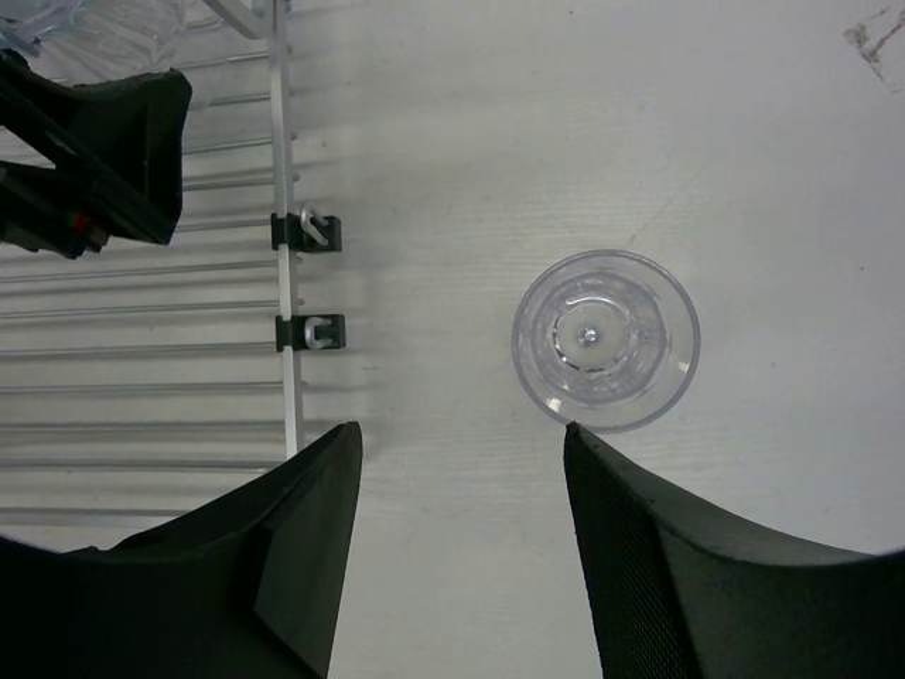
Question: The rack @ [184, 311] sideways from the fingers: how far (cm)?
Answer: left by 19.1 centimetres

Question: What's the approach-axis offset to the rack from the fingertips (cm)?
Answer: ~18.0 centimetres

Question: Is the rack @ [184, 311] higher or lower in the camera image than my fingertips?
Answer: higher

